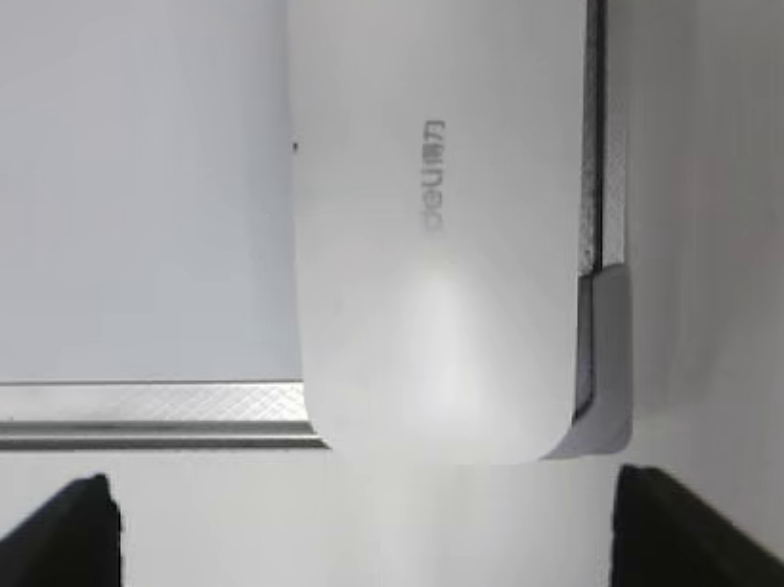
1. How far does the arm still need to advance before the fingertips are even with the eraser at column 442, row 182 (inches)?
5 in
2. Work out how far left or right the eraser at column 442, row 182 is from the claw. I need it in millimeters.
Right 22 mm
